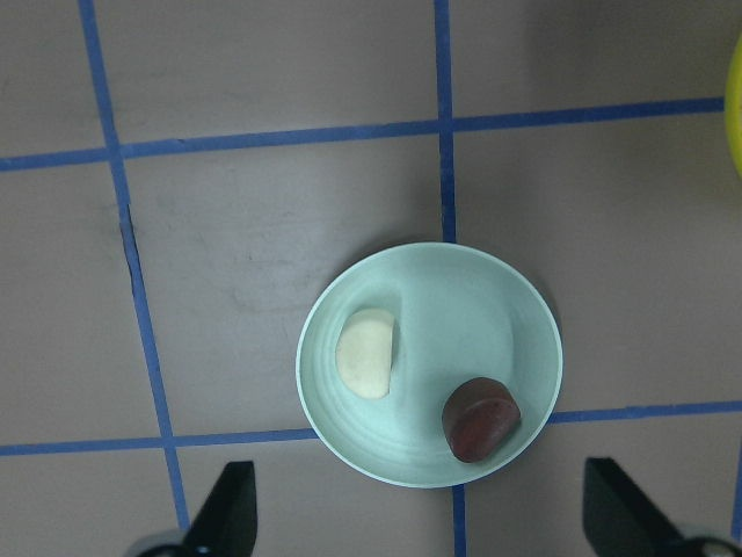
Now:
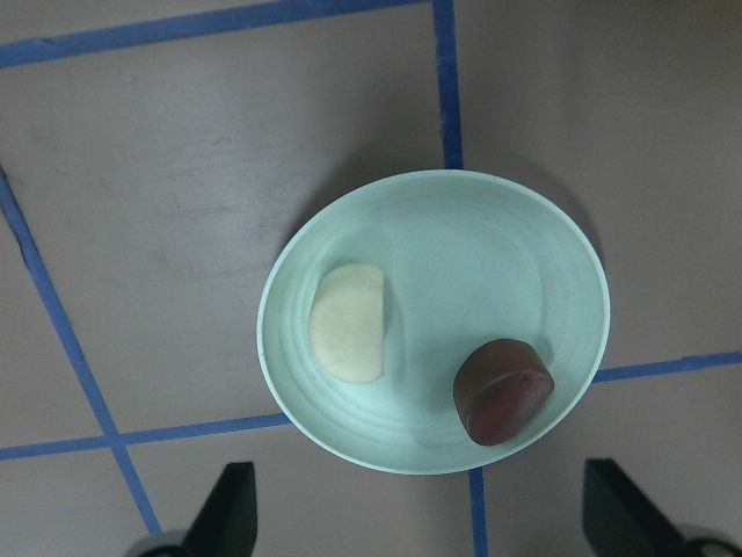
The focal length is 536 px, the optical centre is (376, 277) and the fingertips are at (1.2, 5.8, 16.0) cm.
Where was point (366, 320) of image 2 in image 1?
[379, 346]
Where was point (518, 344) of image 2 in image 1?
[494, 382]
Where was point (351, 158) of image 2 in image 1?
[377, 232]
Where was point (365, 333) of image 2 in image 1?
[378, 357]
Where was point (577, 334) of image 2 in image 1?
[539, 377]
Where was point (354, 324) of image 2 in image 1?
[370, 349]
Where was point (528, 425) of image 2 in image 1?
[499, 447]
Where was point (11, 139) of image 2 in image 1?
[142, 203]
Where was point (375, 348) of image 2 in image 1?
[384, 370]
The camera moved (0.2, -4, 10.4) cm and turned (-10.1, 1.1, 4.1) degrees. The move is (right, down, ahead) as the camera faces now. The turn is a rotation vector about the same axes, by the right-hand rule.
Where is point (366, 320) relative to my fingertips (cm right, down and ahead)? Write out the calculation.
In image 1: (379, 346)
Lens distortion: small
Without the rotation = (379, 346) rotated by (10.1, -1.1, -4.1) degrees = (370, 251)
Parallax in y = 251 - 320 = -69 px
Pixels from centre = 251 - 277 = -26 px
Depth = (focal length * move down - pixels from centre * move ahead) / parallax = (536 * (-4) - (-26) * 10.4) / (-69) = (-2144 - (-270.4)) / (-69) = -1873.6 / (-69) = 27.2 cm
Right of the camera = (x - centre x) * depth / focal length = (366 - 376) * 27.2 / 536 = -0.5 cm
Down from the camera = (y - centre y) * depth / focal length = (320 - 277) * 27.2 / 536 = 2.2 cm
Offset = (right, down, depth) - fingertips = (-0.5, 2.2, 27.2) - (1.2, 5.8, 16.0) = (-1.7, -3.6, 11.2) cm
Between the fingers? no
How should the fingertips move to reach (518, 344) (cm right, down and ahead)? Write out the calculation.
In image 1: (494, 382)
Lens distortion: small
Without the rotation = (494, 382) rotated by (10.1, -1.1, -4.1) degrees = (485, 278)
Parallax in y = 278 - 344 = -66 px
Pixels from centre = 278 - 277 = 1 px
Depth = (focal length * move down - pixels from centre * move ahead) / parallax = (536 * (-4) - 1 * 10.4) / (-66) = (-2144 - 10.4) / (-66) = -2154.4 / (-66) = 32.6 cm
Right of the camera = (x - centre x) * depth / focal length = (518 - 376) * 32.6 / 536 = 8.6 cm
Down from the camera = (y - centre y) * depth / focal length = (344 - 277) * 32.6 / 536 = 4.1 cm
Offset = (right, down, depth) - fingertips = (8.6, 4.1, 32.6) - (1.2, 5.8, 16.0) = (7.4, -1.7, 16.6) cm
Between the fingers? no
